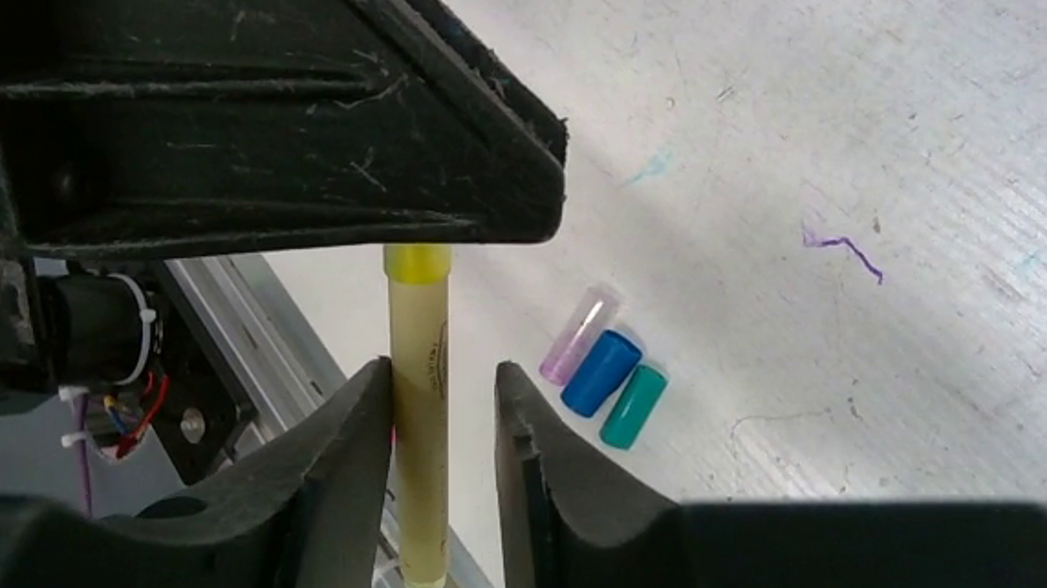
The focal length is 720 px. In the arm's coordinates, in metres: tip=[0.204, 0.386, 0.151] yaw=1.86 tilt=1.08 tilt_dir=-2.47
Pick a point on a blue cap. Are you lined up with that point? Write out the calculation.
Blue cap: pixel (614, 354)
Where the gripper would land, going straight down: (444, 379)
Offset right in the image ≈ -0.014 m (as if seen from straight overhead; perspective puts the point's pixel right of the landing spot)
Offset up in the image ≈ 0.004 m
Image right, in the arm's axes = (cos(yaw), sin(yaw)) = (cos(1.86), sin(1.86)) = (-0.285, 0.958)
Image up, in the arm's axes = (-sin(yaw), cos(yaw)) = (-0.958, -0.285)
Move = offset right × image right + offset up × image up = -0.014 × (-0.285, 0.958) + 0.004 × (-0.958, -0.285) = (0.000, -0.015) m
New position = tip + move = (0.204, 0.386) + (0.000, -0.015) = (0.204, 0.371) m
Distance to move = √(0.000² + (-0.015)²) = 0.015 m
Lined up (within 0.02 m)? 0.015 < 0.02, so yes
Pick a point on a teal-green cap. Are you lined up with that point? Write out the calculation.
Teal-green cap: pixel (647, 385)
Where the gripper would land, going straight down: (444, 379)
Offset right in the image ≈ -0.005 m (as if seen from straight overhead; perspective puts the point's pixel right of the landing spot)
Offset up in the image ≈ -0.006 m
Image right, in the arm's axes = (cos(yaw), sin(yaw)) = (cos(1.86), sin(1.86)) = (-0.285, 0.958)
Image up, in the arm's axes = (-sin(yaw), cos(yaw)) = (-0.958, -0.285)
Move = offset right × image right + offset up × image up = -0.005 × (-0.285, 0.958) + (-0.006) × (-0.958, -0.285) = (0.007, -0.003) m
New position = tip + move = (0.204, 0.386) + (0.007, -0.003) = (0.211, 0.383) m
Distance to move = √(0.007² + (-0.003)²) = 0.008 m
Lined up (within 0.02 m)? 0.008 < 0.02, so yes
